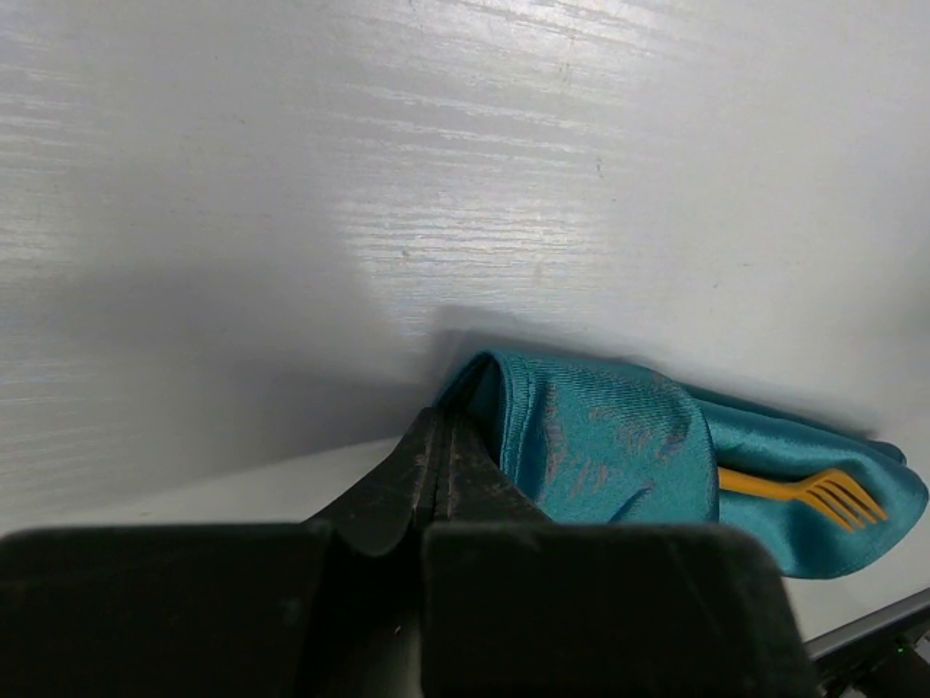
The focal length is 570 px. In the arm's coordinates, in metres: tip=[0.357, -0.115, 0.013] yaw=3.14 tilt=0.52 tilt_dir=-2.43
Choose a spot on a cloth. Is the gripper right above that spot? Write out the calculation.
Cloth: pixel (605, 442)
Going straight down, the gripper lands at: (444, 415)
Error right in the image ≈ 0.039 m
Error up in the image ≈ -0.009 m
Image right, in the arm's axes = (cos(yaw), sin(yaw)) = (cos(3.14), sin(3.14)) = (-1.000, 0.002)
Image up, in the arm's axes = (-sin(yaw), cos(yaw)) = (-0.002, -1.000)
Move = error right × image right + error up × image up = 0.039 × (-1.000, 0.002) + (-0.009) × (-0.002, -1.000) = (-0.039, 0.009) m
New position = tip + move = (0.357, -0.115) + (-0.039, 0.009) = (0.318, -0.106) m
Distance to move = √((-0.039)² + 0.009²) = 0.040 m
Lined up (within 0.02 m)? 0.040 ≥ 0.02, so no
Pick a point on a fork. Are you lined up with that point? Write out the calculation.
Fork: pixel (831, 493)
Going straight down, the gripper lands at: (444, 415)
Error right in the image ≈ 0.157 m
Error up in the image ≈ -0.076 m
Image right, in the arm's axes = (cos(yaw), sin(yaw)) = (cos(3.14), sin(3.14)) = (-1.000, 0.002)
Image up, in the arm's axes = (-sin(yaw), cos(yaw)) = (-0.002, -1.000)
Move = error right × image right + error up × image up = 0.157 × (-1.000, 0.002) + (-0.076) × (-0.002, -1.000) = (-0.157, 0.076) m
New position = tip + move = (0.357, -0.115) + (-0.157, 0.076) = (0.200, -0.039) m
Distance to move = √((-0.157)² + 0.076²) = 0.174 m
Lined up (within 0.02 m)? 0.174 ≥ 0.02, so no
